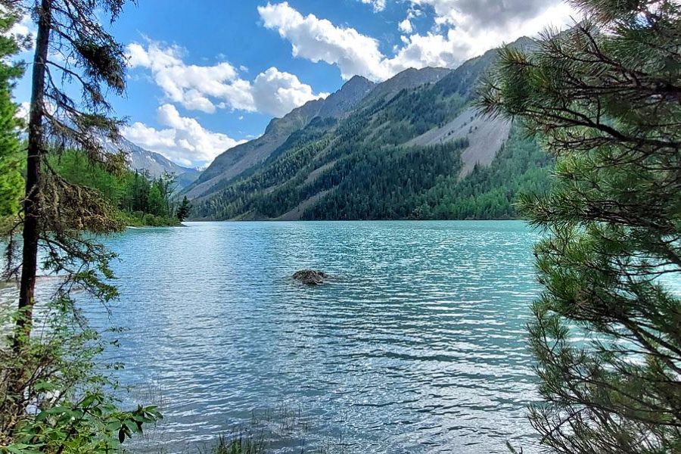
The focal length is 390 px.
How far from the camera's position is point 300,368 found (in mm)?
13500

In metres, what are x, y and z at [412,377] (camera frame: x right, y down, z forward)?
(2.30, 4.86, 12.43)

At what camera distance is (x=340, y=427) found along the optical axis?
31.0 ft

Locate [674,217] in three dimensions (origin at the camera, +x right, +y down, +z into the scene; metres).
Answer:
(2.89, -0.08, 3.34)

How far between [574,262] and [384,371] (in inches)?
384

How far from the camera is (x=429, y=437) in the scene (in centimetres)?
898

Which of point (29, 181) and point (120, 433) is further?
point (29, 181)

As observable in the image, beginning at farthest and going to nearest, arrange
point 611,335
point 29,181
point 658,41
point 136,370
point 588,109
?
point 136,370 → point 29,181 → point 611,335 → point 588,109 → point 658,41

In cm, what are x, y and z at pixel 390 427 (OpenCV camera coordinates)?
(124, 492, 949)

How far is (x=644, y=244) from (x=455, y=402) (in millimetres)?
8236

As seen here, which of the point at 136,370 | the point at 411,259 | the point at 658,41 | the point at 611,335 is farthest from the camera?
the point at 411,259

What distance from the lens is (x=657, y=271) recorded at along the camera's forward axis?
13.8 ft

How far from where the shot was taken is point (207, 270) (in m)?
38.0

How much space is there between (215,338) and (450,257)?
1329 inches

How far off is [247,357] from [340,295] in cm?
1214

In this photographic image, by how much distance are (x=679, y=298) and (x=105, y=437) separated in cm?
565

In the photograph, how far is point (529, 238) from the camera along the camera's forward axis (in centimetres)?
6662

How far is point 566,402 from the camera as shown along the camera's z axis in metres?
4.47

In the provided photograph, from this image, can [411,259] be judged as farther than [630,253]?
Yes

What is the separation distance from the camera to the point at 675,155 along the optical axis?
3488 millimetres

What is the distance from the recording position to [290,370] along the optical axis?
13289 mm

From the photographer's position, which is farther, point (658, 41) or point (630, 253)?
point (630, 253)

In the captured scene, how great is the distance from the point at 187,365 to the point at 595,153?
13622 mm
